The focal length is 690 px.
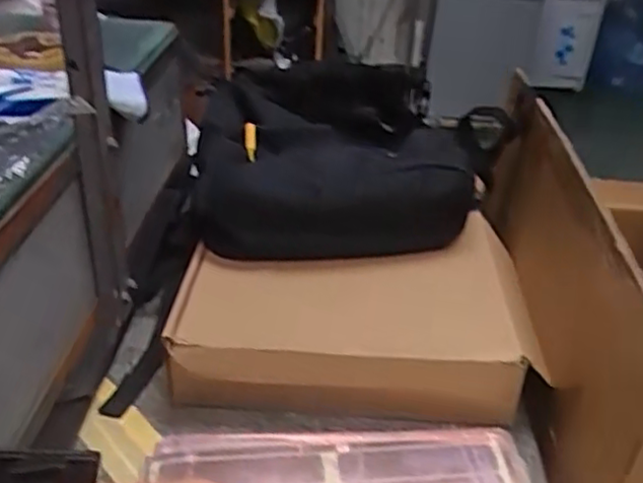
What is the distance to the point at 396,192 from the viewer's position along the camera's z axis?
2.447 feet

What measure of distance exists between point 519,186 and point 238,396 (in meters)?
0.410

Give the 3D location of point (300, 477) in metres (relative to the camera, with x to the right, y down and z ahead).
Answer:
(-0.018, 0.199, 0.580)

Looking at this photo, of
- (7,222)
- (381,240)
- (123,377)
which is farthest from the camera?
(381,240)

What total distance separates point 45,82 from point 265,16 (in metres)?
1.576

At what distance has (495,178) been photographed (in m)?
0.837

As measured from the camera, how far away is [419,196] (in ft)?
2.445

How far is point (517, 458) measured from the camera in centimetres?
60.1

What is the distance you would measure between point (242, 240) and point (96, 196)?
161 mm

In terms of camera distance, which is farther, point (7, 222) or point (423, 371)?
point (423, 371)

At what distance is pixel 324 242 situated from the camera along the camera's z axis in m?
0.729

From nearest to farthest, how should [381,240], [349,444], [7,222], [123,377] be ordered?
[7,222]
[349,444]
[123,377]
[381,240]

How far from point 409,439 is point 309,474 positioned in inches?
3.81

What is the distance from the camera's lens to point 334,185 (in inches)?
29.72

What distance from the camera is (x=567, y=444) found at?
0.591 meters

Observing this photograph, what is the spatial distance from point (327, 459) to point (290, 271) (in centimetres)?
20.9

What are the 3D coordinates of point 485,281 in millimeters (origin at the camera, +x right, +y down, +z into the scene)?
(174, 43, 731)

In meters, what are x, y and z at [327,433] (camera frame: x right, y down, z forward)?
(0.005, 0.175, 0.627)

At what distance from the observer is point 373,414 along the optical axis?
642 millimetres

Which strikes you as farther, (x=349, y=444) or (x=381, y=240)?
(x=381, y=240)

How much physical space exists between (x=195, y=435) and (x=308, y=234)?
0.236 m

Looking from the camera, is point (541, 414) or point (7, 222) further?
point (541, 414)

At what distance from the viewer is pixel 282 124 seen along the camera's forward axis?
882 mm
